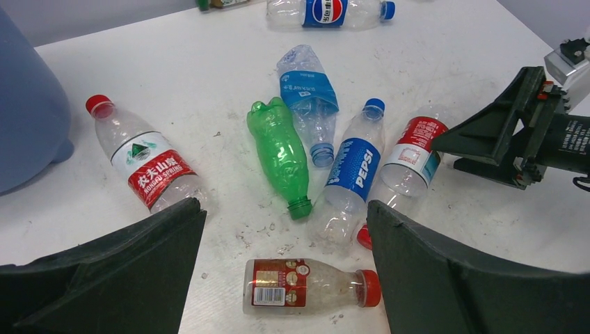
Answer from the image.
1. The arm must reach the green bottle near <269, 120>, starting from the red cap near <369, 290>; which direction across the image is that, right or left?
left
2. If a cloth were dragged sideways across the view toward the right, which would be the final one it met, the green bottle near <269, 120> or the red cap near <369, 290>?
the red cap
